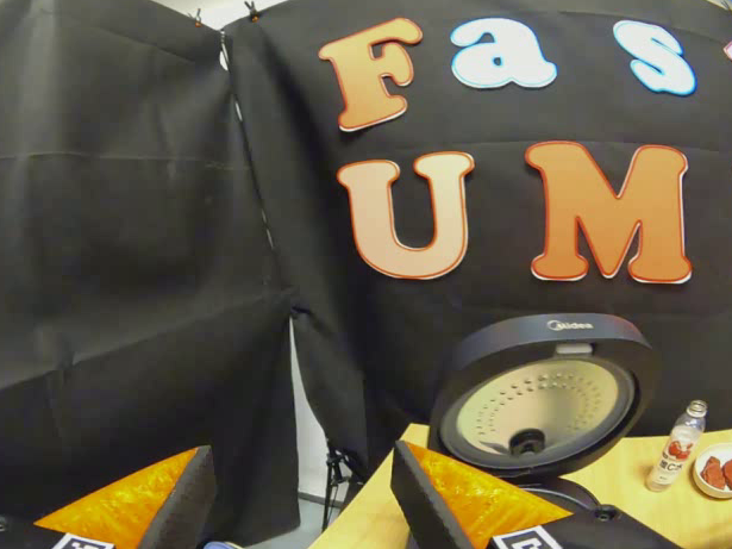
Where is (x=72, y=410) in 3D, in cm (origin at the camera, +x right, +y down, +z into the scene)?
(-44.7, 24.4, 42.5)

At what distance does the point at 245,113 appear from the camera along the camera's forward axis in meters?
1.026

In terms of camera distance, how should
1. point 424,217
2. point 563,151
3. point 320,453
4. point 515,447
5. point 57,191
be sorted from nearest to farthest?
1. point 515,447
2. point 57,191
3. point 563,151
4. point 424,217
5. point 320,453

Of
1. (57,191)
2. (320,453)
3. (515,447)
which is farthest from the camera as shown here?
(320,453)

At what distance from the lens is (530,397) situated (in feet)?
1.046

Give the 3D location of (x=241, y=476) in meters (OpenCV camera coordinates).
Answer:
(-0.344, 0.687, 0.937)

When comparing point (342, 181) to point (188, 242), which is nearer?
point (188, 242)

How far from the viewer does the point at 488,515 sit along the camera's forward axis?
0.291ft

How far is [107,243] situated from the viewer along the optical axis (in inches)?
21.75

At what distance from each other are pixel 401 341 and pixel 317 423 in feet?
1.589

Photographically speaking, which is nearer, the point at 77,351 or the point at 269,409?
the point at 77,351

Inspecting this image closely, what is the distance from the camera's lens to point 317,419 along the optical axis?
1.166 meters

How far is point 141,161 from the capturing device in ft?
2.120

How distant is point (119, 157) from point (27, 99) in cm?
24.1

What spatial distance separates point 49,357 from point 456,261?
80.9cm

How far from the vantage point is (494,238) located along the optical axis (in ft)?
2.540

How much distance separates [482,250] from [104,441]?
0.847m

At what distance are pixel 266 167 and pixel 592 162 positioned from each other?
33.55 inches

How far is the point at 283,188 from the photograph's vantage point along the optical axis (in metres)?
1.040

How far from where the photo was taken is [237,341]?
0.873 meters

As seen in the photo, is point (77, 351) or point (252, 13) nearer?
point (77, 351)

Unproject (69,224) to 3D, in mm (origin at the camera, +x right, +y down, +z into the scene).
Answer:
(-473, -100, 475)

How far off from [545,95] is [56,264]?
99.0 cm
